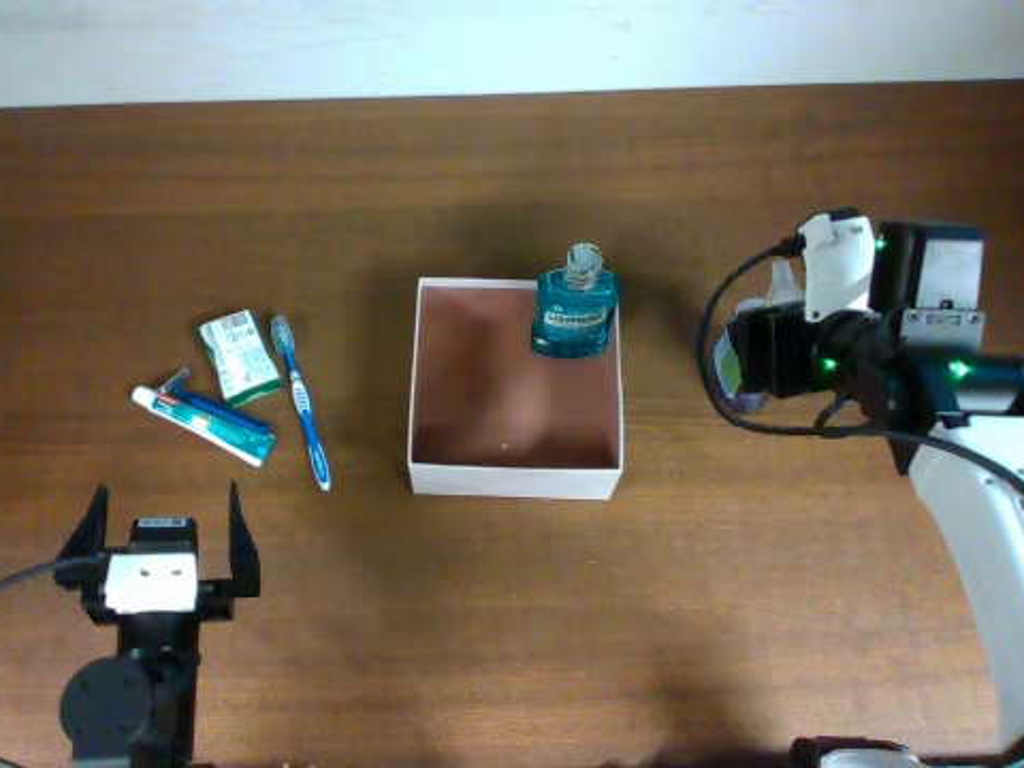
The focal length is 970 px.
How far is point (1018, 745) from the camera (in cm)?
41.5
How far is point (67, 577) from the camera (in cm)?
69.2
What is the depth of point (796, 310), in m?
0.716
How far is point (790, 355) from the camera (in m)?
0.720
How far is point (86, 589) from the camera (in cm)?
68.4
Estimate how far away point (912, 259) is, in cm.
60.3
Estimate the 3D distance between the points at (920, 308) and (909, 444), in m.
0.090
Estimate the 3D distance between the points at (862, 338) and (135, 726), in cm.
52.9
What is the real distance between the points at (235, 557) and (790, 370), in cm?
43.2
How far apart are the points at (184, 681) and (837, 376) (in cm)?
50.3
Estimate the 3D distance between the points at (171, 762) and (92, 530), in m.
0.177
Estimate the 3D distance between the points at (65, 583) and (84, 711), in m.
0.139
